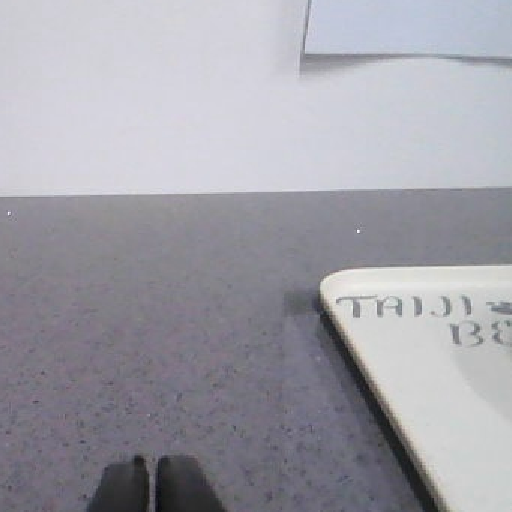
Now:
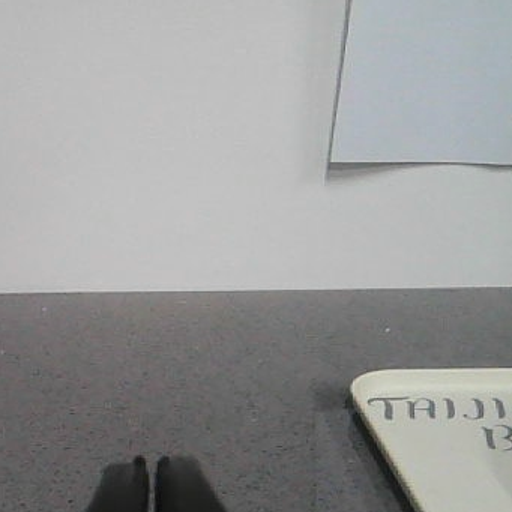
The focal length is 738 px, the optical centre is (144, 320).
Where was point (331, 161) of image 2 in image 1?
[304, 52]
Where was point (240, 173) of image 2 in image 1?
[212, 66]
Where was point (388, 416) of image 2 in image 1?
[356, 315]
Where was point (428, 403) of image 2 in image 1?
[397, 301]
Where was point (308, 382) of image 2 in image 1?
[278, 282]
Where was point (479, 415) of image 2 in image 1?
[447, 312]
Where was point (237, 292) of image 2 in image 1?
[208, 194]
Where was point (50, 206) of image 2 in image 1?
[11, 102]
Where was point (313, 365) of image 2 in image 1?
[283, 266]
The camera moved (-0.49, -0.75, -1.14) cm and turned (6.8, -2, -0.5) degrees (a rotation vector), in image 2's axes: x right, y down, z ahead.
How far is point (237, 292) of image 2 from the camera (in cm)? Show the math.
In image 1: (208, 194)
Lens distortion: small
Corrected for the turn = (208, 194) rotated by (-6.8, 2, 0.5) degrees = (234, 283)
Shift in y = 283 − 292 = -9 px, too small to triangulate
Depth by eye ≈ 70.2 cm
